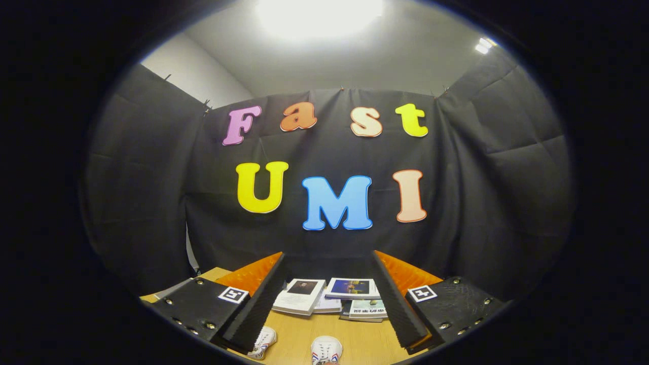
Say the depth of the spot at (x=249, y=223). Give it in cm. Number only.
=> 86.0
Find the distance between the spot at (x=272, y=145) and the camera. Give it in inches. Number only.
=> 36.2
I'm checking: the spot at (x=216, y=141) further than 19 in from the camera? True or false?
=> true
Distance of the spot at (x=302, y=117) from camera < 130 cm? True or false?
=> true
